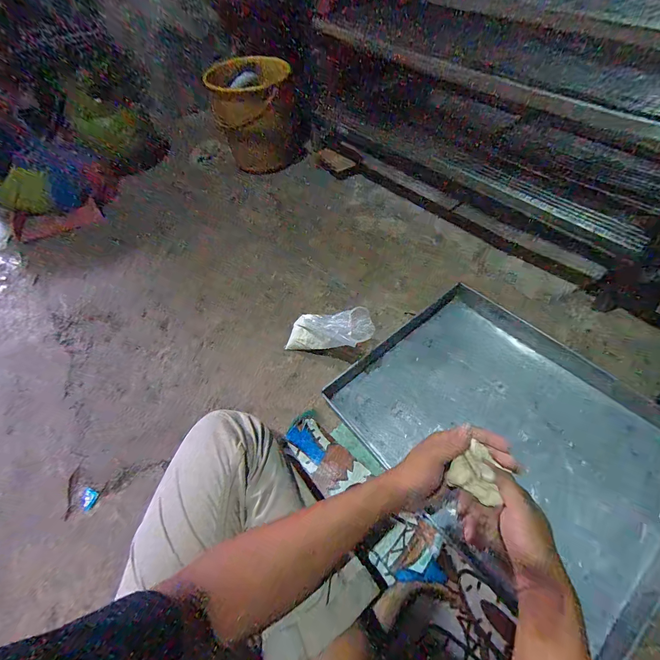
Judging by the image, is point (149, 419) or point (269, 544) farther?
point (149, 419)

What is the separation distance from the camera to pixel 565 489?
516mm

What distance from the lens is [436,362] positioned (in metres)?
0.676

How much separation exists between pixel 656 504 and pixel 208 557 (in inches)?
25.59

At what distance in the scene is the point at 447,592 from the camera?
449mm

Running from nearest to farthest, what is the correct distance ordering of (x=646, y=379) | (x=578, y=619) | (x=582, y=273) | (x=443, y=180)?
(x=578, y=619) < (x=646, y=379) < (x=582, y=273) < (x=443, y=180)

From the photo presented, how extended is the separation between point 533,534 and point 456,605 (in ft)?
0.658

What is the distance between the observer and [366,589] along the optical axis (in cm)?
38.5

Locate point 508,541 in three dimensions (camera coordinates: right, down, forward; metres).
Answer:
(0.190, 0.226, 0.340)

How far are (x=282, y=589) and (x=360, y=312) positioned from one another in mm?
414

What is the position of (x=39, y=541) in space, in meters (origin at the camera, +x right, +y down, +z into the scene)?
(-0.472, 0.344, 0.518)

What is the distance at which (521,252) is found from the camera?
30.55 inches

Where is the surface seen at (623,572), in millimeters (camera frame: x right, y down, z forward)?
(409, 338, 444)

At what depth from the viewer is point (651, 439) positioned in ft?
1.742

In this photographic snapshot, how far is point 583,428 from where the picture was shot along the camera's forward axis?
56.0 centimetres

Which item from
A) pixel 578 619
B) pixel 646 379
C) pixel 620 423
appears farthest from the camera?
pixel 646 379

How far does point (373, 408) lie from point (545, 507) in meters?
0.308

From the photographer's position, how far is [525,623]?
30.9 centimetres

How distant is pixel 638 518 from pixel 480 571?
25.9 centimetres

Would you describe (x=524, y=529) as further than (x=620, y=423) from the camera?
No

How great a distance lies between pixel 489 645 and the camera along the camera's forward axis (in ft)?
1.370

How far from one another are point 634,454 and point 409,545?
1.321 feet

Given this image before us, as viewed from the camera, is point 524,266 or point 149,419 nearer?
point 149,419
